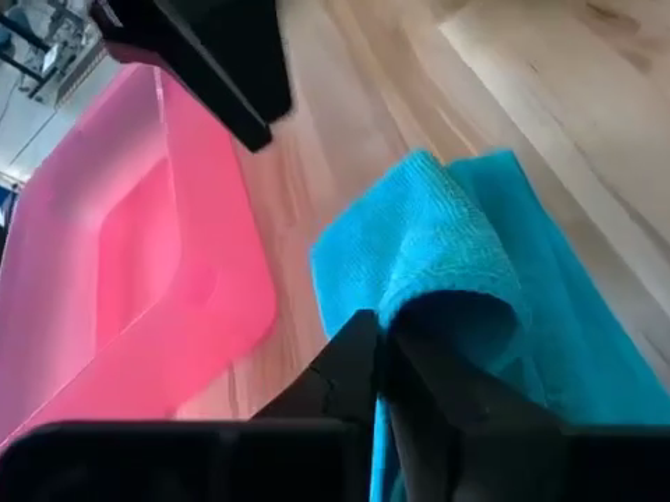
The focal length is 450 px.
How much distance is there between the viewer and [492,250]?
10.5 cm

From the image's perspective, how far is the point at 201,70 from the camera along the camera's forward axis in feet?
0.488

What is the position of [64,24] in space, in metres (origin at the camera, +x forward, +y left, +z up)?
(4.086, 2.417, 2.031)

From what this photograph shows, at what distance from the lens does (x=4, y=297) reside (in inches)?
12.54

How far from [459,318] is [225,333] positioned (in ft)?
0.448

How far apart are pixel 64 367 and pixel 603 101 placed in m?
0.354

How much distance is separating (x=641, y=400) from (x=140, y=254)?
1.085ft

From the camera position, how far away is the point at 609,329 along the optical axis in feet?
0.433

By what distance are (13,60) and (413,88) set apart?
203.45 inches

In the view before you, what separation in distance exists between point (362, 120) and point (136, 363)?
0.168 metres

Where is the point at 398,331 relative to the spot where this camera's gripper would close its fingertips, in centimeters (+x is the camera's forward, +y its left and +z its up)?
(-1.9, 0.0, 0.4)

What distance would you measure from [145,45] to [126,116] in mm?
269

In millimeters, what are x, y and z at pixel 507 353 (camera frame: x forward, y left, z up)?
(104, -40, -24)

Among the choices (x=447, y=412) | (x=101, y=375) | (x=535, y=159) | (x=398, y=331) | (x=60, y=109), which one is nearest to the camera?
(x=447, y=412)

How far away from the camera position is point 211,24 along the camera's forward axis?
0.450 feet

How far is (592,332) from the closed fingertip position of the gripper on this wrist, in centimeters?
6.9

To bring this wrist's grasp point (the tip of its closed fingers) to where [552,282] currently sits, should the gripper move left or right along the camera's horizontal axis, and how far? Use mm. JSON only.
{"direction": "right", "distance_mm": 56}

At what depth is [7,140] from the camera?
3850mm

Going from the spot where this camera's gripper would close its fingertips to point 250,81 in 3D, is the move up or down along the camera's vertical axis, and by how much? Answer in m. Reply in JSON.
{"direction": "up", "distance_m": 0.075}

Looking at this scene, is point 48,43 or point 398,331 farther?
point 48,43

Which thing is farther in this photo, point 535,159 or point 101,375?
point 101,375

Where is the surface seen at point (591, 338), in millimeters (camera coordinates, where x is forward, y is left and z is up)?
(132, -77, -26)

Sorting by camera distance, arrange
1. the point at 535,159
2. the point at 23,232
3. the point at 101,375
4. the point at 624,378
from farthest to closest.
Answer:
the point at 23,232 → the point at 101,375 → the point at 535,159 → the point at 624,378

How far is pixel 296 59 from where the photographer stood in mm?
325

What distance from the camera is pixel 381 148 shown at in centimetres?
23.3

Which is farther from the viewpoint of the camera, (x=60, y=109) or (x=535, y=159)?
(x=60, y=109)

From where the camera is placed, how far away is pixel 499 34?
0.214 m
